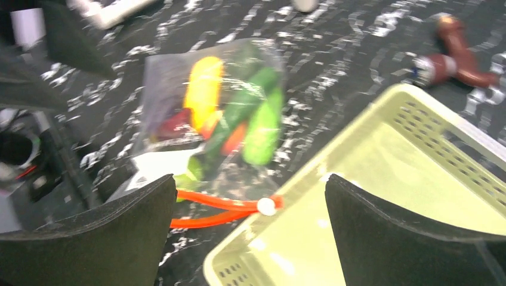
As seen in the frame, on which horizontal side of the fingertips is the red-orange tomato @ column 234, row 140?

left

with the gripper stationary, does the green round fruit @ column 187, row 180 need to move left to line up with it?

No

With a forward move of 230 mm, do the fingertips end up beyond where they'd be level with the red-orange tomato @ column 234, row 140?

Yes

